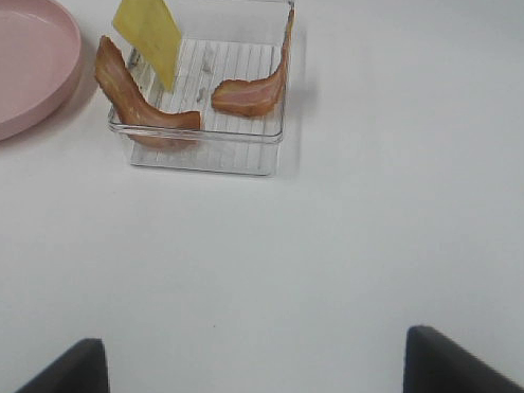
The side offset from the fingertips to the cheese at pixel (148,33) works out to 0.08 m to the left.
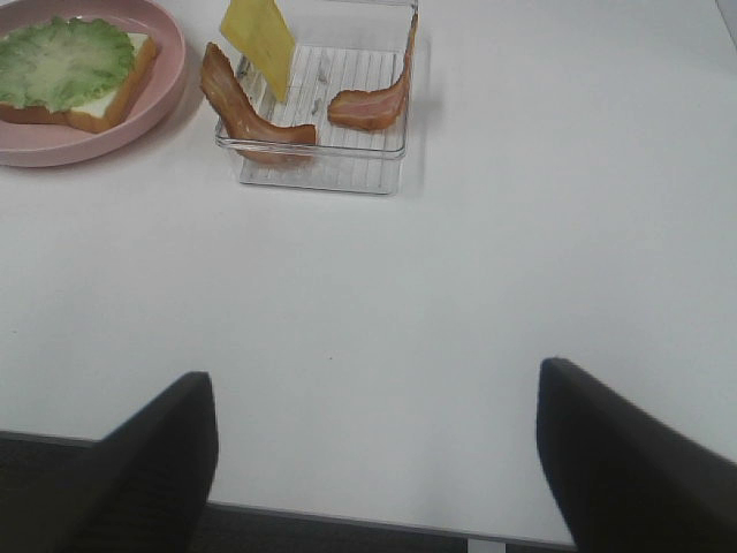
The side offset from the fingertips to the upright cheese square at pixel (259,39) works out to 0.08 m to the left.
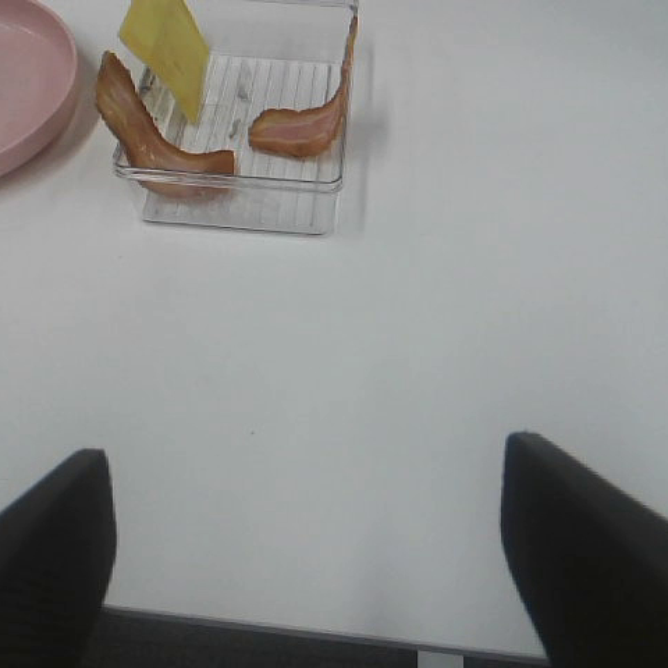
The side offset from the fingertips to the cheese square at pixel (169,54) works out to 0.08 m to the left.
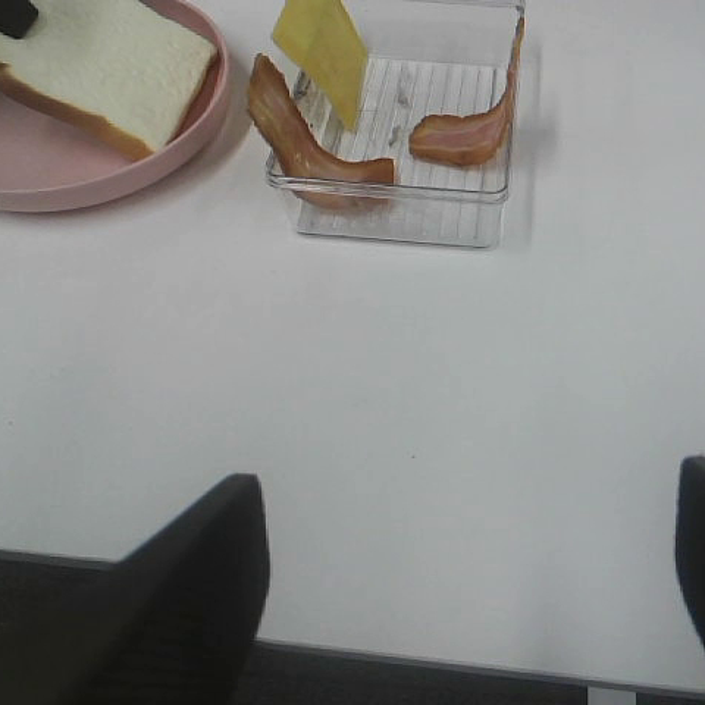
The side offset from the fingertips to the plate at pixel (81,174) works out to 0.22 m to the left.
